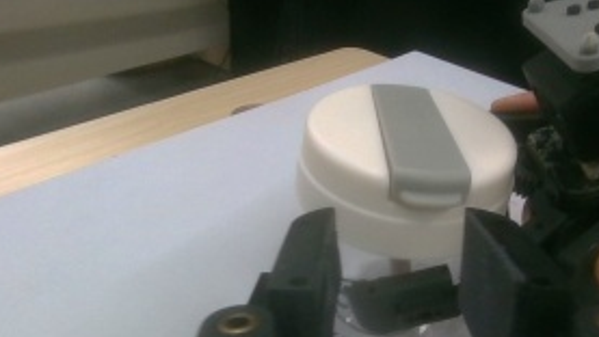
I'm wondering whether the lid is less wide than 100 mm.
yes
